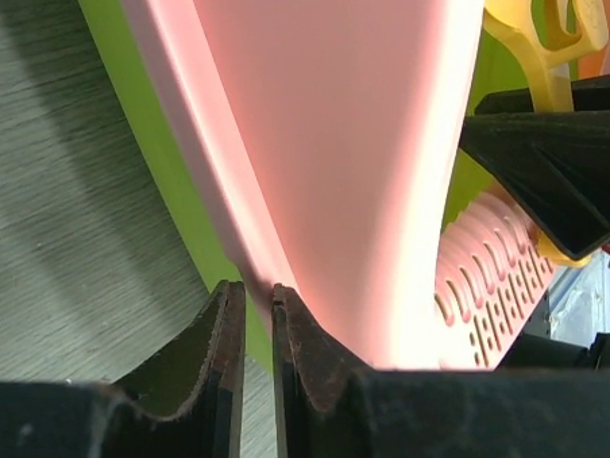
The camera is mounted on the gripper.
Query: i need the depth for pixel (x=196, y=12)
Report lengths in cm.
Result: 12.3 cm
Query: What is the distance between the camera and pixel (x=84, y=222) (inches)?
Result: 7.5 in
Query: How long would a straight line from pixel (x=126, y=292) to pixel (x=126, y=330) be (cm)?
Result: 1.6 cm
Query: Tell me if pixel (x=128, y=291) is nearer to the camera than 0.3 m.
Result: yes
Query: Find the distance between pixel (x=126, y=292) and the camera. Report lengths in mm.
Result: 207 mm
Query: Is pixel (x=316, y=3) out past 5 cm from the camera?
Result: yes
